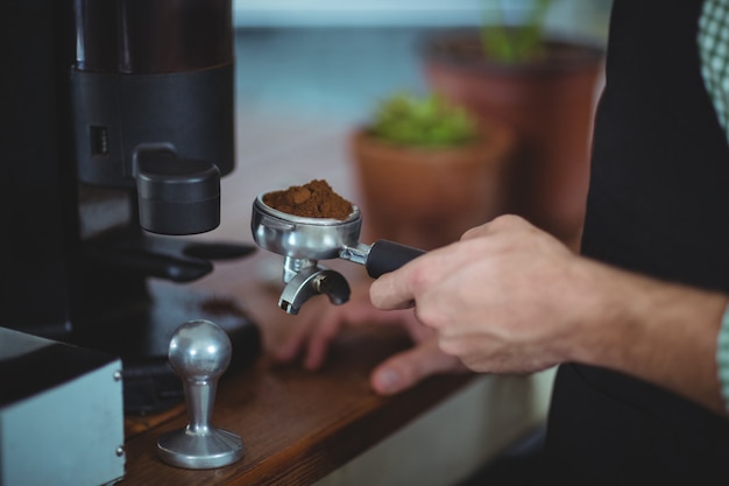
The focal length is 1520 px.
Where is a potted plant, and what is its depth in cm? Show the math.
Pixel: (427, 170)
Opposite edges: (359, 183), (510, 154)
Size in pixels = √((510 - 359)² + (183 - 154)²) = 154 px
True size ≈ 14.5 cm
Depth = focal length × true size / size in pixels = 1520 × 14.5 / 154 = 143.1 cm
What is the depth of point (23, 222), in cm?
103.2
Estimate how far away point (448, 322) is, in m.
0.92
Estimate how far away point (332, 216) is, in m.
0.94
